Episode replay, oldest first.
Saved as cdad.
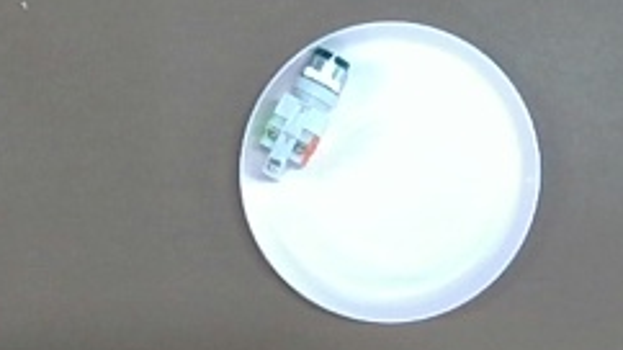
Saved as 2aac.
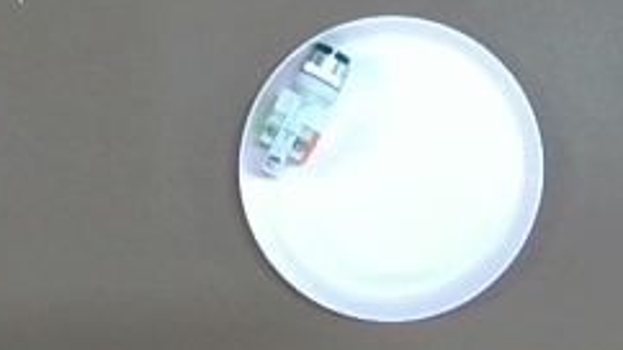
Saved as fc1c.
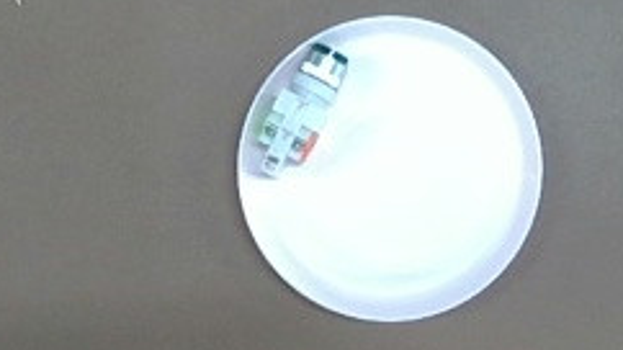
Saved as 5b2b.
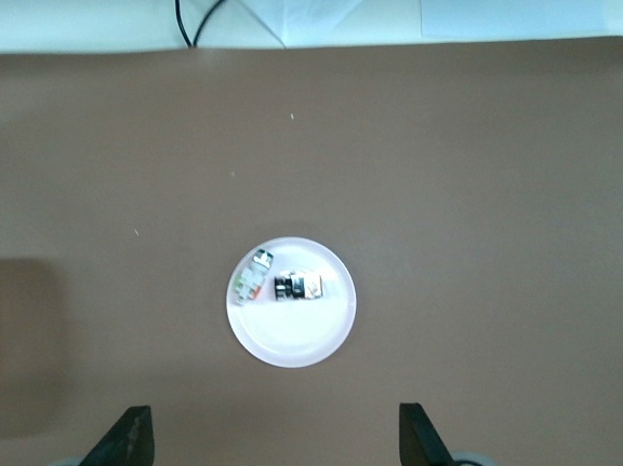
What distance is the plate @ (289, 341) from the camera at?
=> about 60.7cm
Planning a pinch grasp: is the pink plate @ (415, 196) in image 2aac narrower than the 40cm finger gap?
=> yes
